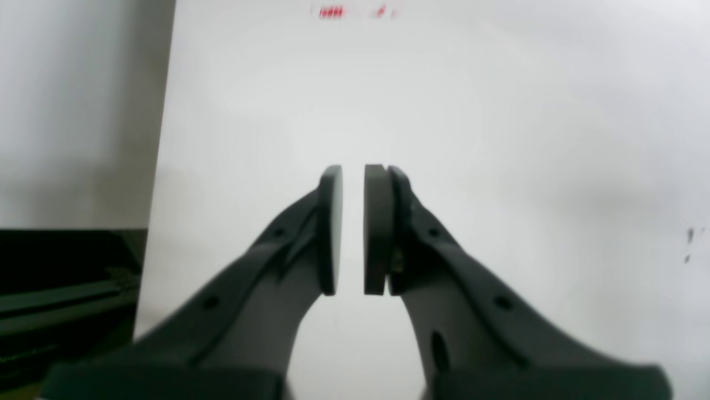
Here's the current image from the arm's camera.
Depth of the point at (149, 278) from the viewer? Give it in cm. Number only. 26.6
Find the distance between the point at (303, 131) and the point at (642, 103). Give it in cm. Number only. 25.6
Could you work out the distance between the point at (108, 42) and the point at (555, 59)? Give it in cm. Number only. 49.5
